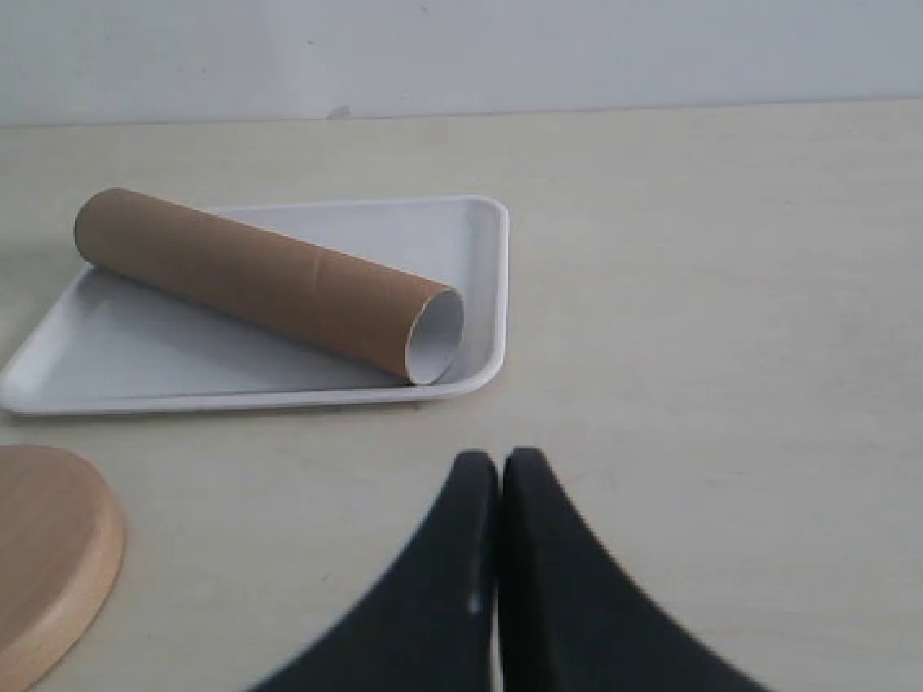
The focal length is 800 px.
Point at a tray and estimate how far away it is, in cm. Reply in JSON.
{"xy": [119, 347], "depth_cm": 44.9}
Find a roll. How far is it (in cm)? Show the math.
Location: (336, 302)
Opposite edges: (252, 322), (284, 237)
Span in pixels = sqrt((284 - 252)^2 + (322 - 237)^2) = 91 px
Physical span: about 4.8 cm
Depth = focal length * physical span / span in pixels = 800 * 4.8 / 91 = 42.2 cm
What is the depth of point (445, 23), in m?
0.645
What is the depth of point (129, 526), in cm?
34.7
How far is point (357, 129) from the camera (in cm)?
68.9
